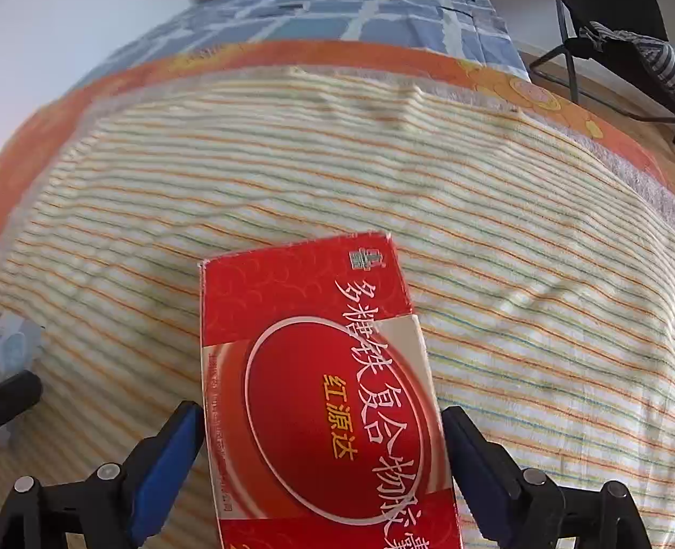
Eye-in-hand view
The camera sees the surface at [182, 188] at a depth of 17.9 centimeters.
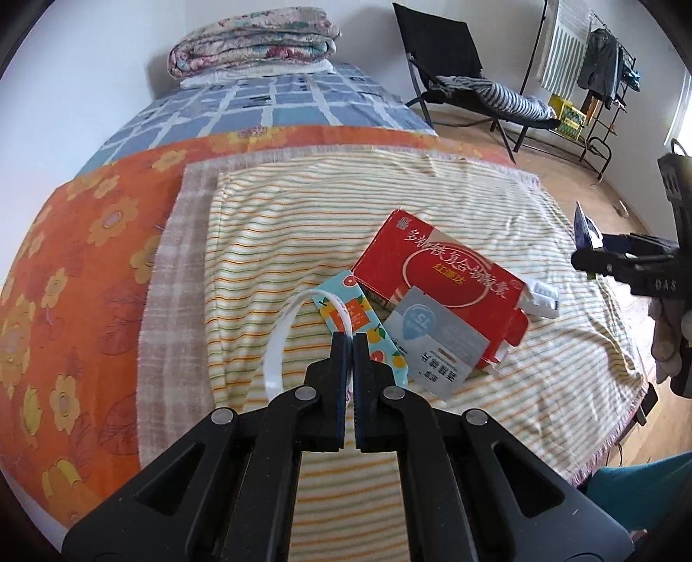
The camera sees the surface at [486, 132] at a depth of 153.1 centimeters.
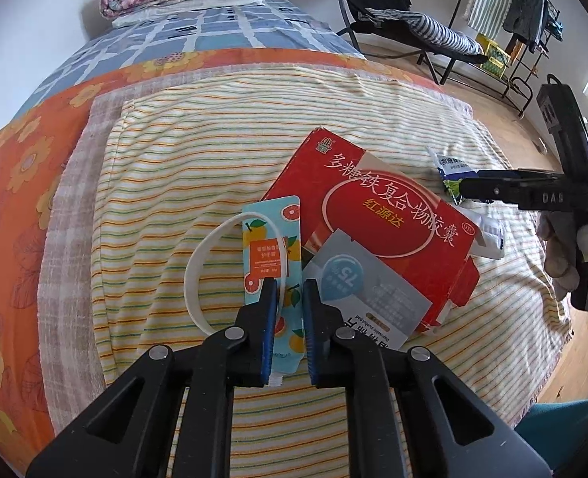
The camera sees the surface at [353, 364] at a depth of 6.5 centimeters.
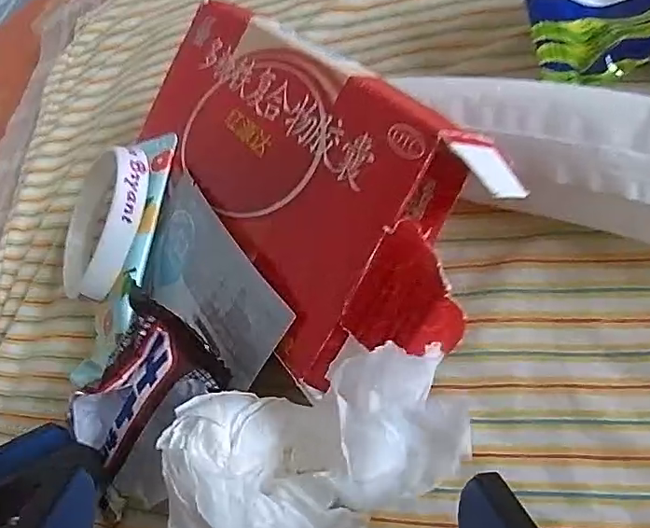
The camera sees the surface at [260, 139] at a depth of 16.9 centimeters.
